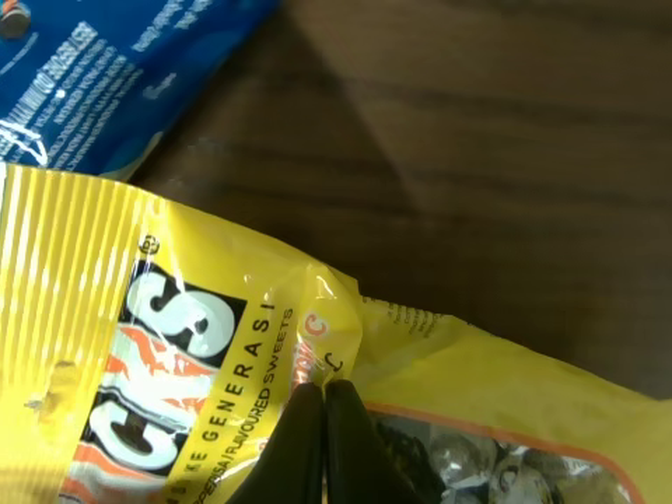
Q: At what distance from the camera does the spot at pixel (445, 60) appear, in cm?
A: Approximately 10.5 centimetres.
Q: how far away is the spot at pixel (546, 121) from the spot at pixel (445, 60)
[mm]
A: Approximately 27 millimetres.
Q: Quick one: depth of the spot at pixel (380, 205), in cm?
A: Approximately 11.3 centimetres.
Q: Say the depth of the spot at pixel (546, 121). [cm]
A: Approximately 10.5 centimetres.
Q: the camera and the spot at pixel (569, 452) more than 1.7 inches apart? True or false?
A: True.
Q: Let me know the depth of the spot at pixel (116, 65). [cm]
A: Approximately 7.8 centimetres.
